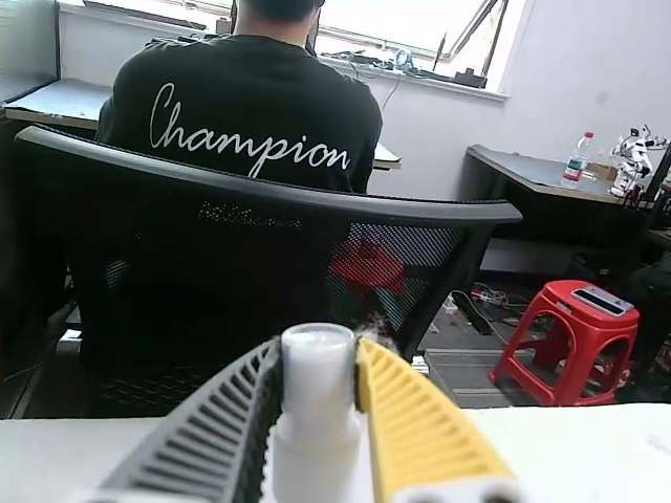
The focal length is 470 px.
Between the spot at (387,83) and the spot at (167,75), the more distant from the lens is the spot at (387,83).
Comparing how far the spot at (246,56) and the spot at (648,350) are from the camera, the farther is the spot at (648,350).
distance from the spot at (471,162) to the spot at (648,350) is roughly 979 mm
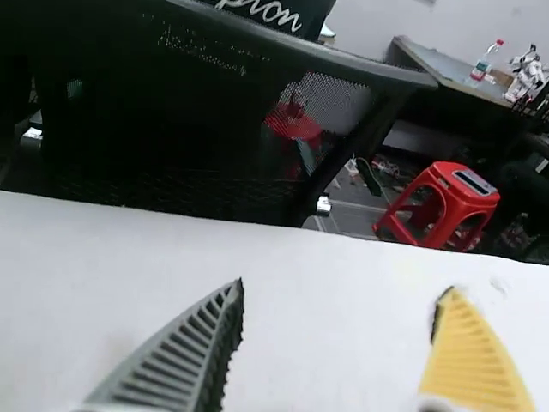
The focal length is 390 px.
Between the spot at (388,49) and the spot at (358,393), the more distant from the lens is the spot at (388,49).
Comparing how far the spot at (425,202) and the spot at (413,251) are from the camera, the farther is the spot at (425,202).
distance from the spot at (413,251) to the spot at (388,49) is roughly 1696 mm
